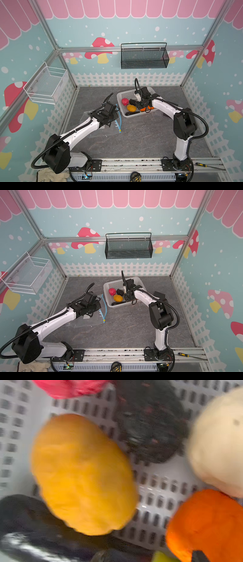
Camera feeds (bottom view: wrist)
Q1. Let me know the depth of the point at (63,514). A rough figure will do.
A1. About 14 centimetres

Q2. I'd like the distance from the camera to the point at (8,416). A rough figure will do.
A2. About 18 centimetres

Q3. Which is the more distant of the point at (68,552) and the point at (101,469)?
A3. The point at (68,552)

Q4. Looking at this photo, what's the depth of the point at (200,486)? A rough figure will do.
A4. About 18 centimetres

